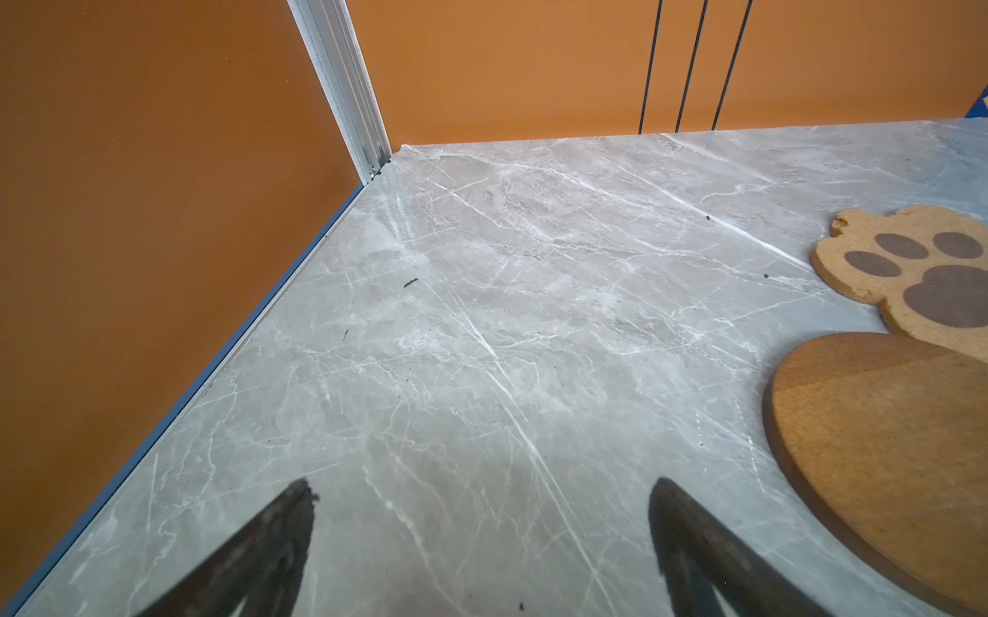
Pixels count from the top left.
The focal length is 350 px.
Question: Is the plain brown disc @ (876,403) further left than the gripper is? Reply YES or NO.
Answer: NO

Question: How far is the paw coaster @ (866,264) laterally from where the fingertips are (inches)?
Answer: right 9.0

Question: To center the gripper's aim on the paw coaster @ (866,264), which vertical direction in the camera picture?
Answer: up

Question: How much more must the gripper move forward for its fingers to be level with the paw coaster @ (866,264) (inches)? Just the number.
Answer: 5.0

